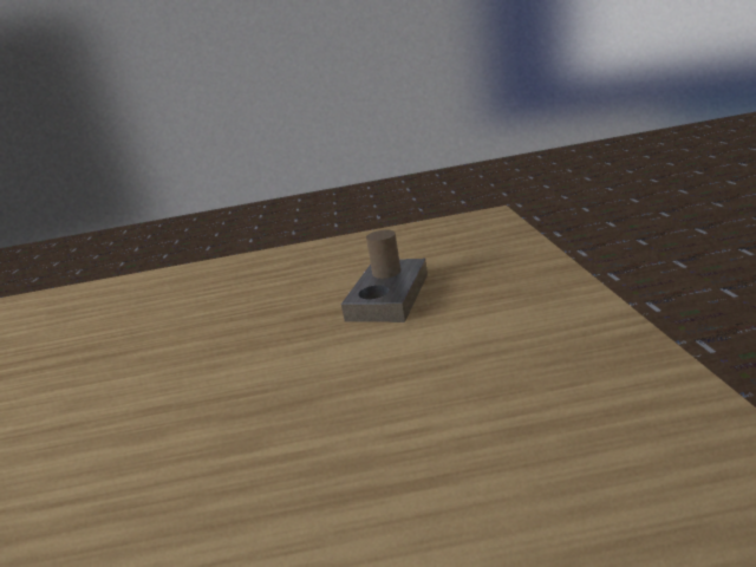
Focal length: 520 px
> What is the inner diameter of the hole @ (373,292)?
about 2.3 cm
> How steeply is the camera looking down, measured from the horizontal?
about 24 degrees
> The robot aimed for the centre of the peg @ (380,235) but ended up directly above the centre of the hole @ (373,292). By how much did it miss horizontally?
about 3.5 cm
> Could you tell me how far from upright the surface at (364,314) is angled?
about 0 degrees
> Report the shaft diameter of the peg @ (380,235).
about 2.3 cm
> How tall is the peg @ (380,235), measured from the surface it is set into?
about 3.2 cm
